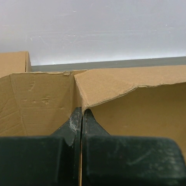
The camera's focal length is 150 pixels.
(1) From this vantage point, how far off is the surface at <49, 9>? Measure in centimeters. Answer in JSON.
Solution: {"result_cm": 41.7}
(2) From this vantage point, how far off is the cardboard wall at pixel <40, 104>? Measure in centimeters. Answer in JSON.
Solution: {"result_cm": 18.8}
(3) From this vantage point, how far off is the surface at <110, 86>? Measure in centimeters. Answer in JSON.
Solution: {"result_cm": 14.1}
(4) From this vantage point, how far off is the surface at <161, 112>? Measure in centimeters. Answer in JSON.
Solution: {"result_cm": 22.7}
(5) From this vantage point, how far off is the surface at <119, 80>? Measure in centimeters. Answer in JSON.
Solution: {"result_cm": 14.7}
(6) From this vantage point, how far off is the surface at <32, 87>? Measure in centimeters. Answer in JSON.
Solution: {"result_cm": 17.5}
